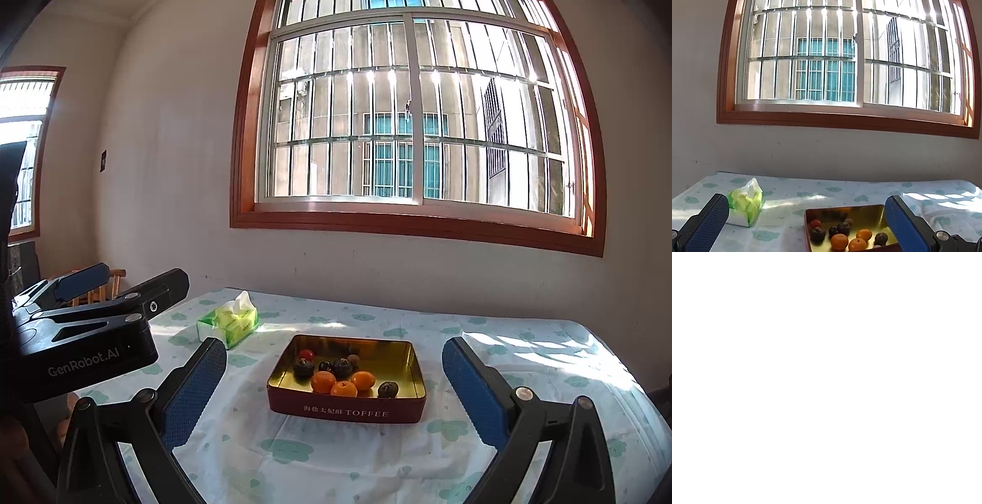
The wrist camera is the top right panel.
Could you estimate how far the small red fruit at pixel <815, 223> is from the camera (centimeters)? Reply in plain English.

Looking through the camera, the small red fruit at pixel <815, 223> is about 42.6 centimeters away.

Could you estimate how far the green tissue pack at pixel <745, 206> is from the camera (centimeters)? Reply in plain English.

Looking through the camera, the green tissue pack at pixel <745, 206> is about 41.5 centimeters away.

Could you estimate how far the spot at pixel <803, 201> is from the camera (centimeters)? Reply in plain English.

Looking through the camera, the spot at pixel <803, 201> is about 57.9 centimeters away.

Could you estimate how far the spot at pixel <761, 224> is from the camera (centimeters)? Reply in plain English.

Looking through the camera, the spot at pixel <761, 224> is about 42.0 centimeters away.

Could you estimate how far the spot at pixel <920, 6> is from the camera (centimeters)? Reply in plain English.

Looking through the camera, the spot at pixel <920, 6> is about 101.1 centimeters away.

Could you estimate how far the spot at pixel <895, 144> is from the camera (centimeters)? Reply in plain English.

Looking through the camera, the spot at pixel <895, 144> is about 87.8 centimeters away.

